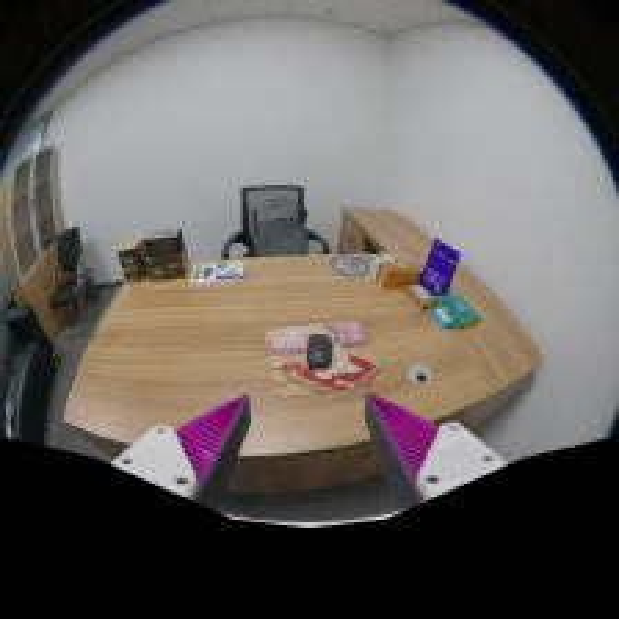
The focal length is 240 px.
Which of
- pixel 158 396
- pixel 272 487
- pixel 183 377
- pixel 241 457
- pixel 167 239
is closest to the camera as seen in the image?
pixel 241 457

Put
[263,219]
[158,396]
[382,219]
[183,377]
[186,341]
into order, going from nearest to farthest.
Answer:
[158,396], [183,377], [186,341], [263,219], [382,219]

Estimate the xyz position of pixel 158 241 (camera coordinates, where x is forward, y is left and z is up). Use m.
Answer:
(0.691, 0.519, 0.229)

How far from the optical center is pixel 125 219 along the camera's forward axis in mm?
1551

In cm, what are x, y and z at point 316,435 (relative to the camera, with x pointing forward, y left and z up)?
(42.1, -1.3, -24.4)

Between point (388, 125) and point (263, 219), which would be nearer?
point (263, 219)

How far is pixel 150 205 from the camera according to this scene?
1.563 meters

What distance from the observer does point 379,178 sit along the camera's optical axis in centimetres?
180.2

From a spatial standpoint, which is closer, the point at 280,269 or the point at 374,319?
the point at 374,319

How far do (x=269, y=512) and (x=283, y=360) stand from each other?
2.869 ft

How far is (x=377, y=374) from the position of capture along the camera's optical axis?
1.787 ft

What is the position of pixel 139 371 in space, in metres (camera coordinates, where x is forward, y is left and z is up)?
(0.472, 0.422, -0.157)

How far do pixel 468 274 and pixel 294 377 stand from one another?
99.9cm

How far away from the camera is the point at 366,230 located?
1.299 metres

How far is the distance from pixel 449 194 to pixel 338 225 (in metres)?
1.048

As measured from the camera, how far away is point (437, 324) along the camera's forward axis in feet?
2.298

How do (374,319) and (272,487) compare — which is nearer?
(374,319)

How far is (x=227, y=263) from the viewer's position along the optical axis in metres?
0.883

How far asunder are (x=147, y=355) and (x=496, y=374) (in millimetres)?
983

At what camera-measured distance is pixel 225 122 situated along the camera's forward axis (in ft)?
4.300

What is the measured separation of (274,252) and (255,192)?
1.503 feet

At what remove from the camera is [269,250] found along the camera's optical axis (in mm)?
1395

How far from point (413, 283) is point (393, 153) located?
4.654 ft
